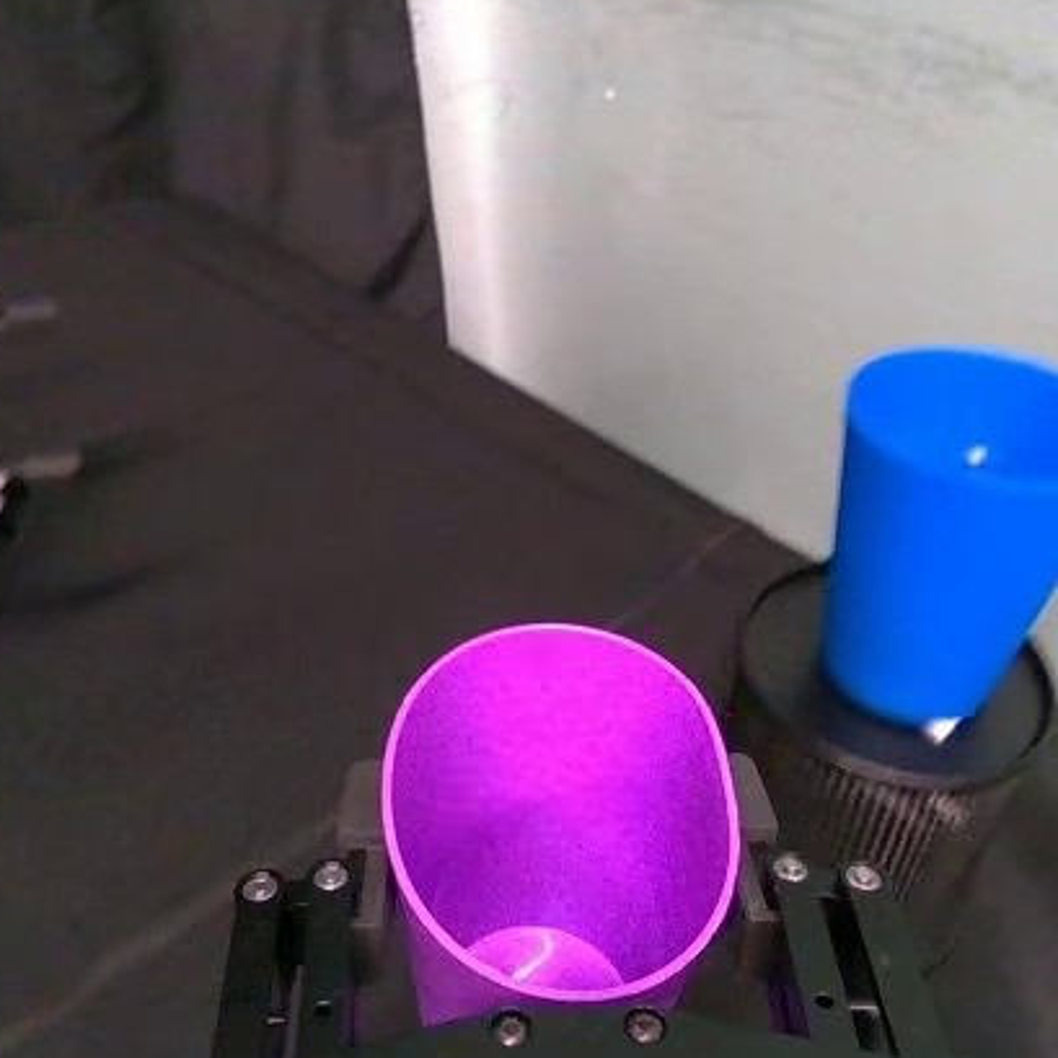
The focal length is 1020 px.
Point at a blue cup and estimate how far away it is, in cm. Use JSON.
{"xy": [971, 448], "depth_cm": 27.5}
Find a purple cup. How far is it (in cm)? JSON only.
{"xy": [557, 785], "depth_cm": 17.5}
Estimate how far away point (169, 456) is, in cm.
53.4
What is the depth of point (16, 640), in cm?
42.4
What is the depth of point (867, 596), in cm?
25.1
